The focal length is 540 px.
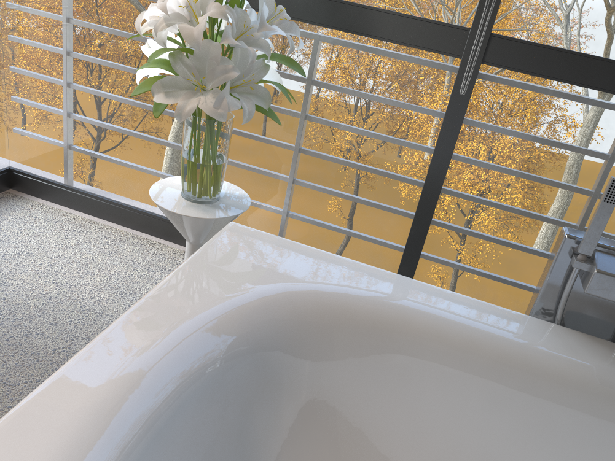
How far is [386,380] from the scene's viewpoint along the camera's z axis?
126 centimetres

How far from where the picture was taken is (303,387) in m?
1.23

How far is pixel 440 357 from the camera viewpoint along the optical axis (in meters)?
1.24

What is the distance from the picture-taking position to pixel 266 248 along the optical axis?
1393mm

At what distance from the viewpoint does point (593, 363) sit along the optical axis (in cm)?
121

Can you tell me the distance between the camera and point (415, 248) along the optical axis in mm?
1983

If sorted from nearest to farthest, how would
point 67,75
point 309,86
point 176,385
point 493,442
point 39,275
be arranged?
1. point 176,385
2. point 493,442
3. point 39,275
4. point 309,86
5. point 67,75

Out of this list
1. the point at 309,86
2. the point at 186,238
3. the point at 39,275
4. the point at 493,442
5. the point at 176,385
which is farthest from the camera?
the point at 309,86

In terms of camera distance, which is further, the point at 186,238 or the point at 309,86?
the point at 309,86

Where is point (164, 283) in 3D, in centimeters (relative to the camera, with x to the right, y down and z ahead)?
(-31, 12, 118)

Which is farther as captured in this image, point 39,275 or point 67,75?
point 67,75

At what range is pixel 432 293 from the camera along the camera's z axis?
1.35m

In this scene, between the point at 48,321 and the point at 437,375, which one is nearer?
the point at 437,375

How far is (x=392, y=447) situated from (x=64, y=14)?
21.3 feet

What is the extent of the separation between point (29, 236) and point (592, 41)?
3.04 m

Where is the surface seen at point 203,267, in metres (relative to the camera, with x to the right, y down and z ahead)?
(-0.24, 0.09, 1.26)

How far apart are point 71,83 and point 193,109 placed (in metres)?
5.77

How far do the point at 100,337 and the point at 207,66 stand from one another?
0.73 meters

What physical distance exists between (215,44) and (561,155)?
107ft

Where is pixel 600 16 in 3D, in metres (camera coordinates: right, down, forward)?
(1.61, -1.17, 2.98)

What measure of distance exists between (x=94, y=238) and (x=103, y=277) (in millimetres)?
299

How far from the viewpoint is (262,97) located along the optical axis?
1.46 m

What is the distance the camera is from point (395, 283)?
1361 mm
